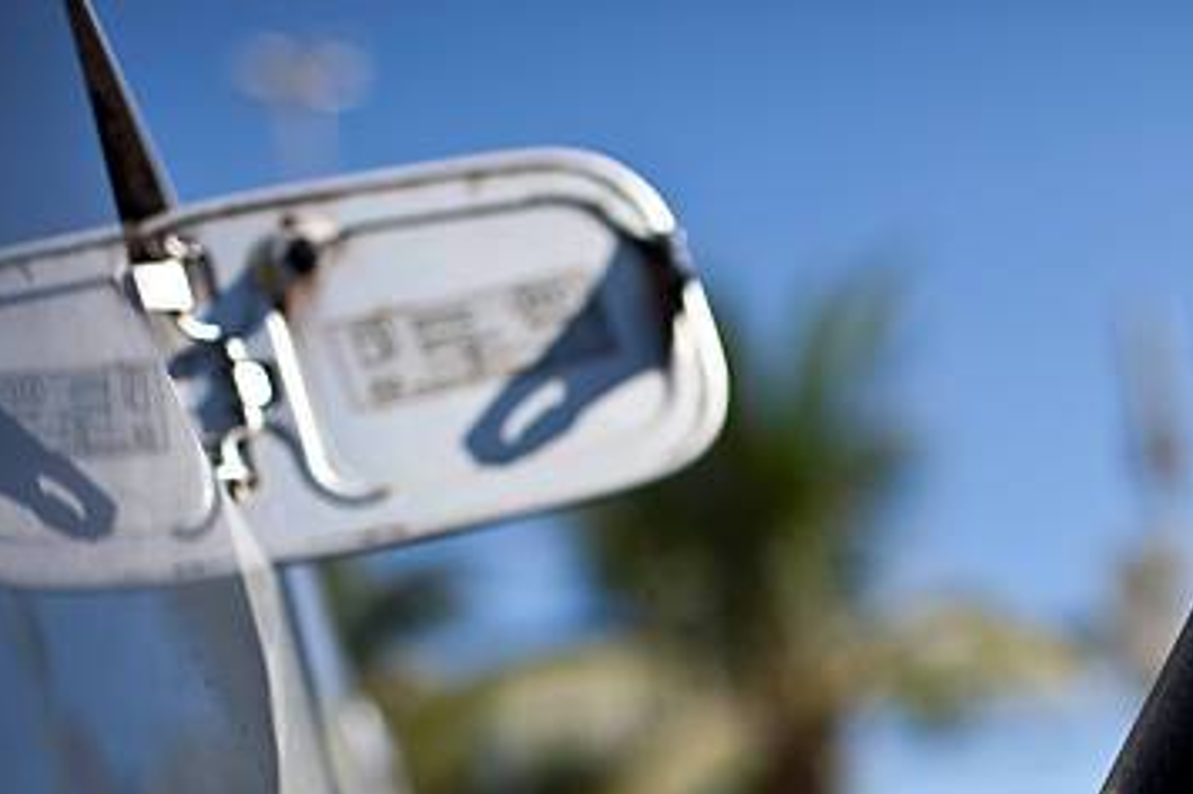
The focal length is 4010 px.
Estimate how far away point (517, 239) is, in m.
0.984
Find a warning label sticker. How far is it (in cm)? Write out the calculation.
Location: (470, 340)
Edge pixels: (340, 363), (604, 313)
Span in the image = sqrt((604 - 340)^2 + (363 - 313)^2) = 269 px
Real span ≈ 6.6 cm
Depth = focal length * real span / span in the image = 4010 * 6.6 / 269 = 98.4 cm
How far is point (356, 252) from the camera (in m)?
0.990
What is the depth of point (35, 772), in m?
0.867
